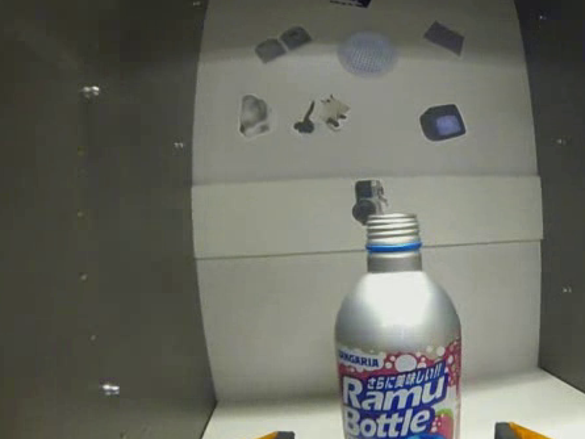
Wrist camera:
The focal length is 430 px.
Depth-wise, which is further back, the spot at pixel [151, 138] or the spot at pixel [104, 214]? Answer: The spot at pixel [151, 138].
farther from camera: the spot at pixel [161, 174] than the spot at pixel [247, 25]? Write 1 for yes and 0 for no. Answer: 0
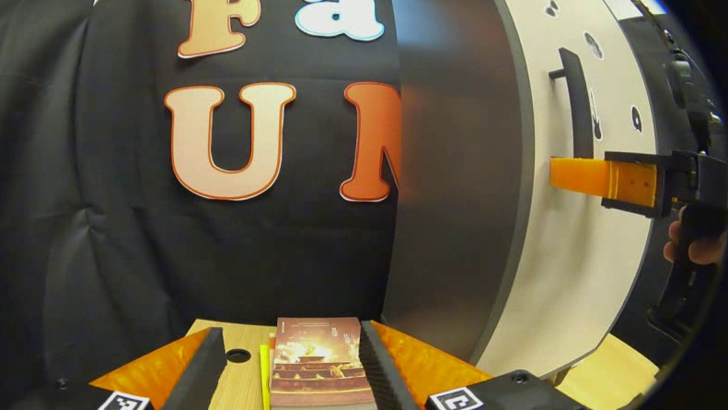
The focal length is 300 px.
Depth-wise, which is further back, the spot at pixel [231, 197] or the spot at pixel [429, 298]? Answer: The spot at pixel [231, 197].
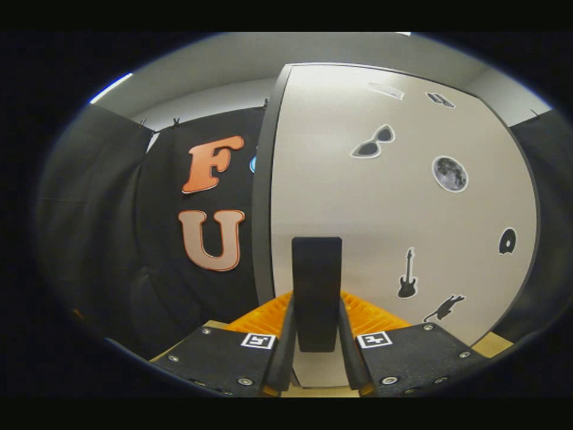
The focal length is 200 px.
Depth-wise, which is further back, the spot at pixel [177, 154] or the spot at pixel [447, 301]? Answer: The spot at pixel [177, 154].
